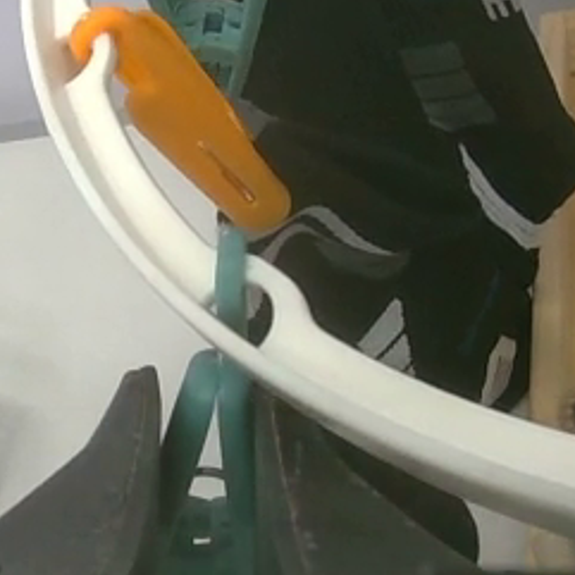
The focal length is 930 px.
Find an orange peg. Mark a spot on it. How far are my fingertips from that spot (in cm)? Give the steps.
Where the fingertips would meet: pixel (208, 406), depth ≈ 14.9 cm
Orange peg: pixel (180, 110), depth ≈ 18.9 cm
Ahead = object depth − fingertip depth = 18.9 − 14.9 = 4.0 cm
Right of the fingertips ≈ -0.6 cm
Down from the fingertips ≈ -5.5 cm
Distance = √(ahead² + right² + down²) = √(4.0² + (-0.6)² + (-5.5)²) = 6.8 cm
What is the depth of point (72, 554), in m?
0.080
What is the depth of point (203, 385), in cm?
13.0
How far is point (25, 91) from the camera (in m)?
0.806
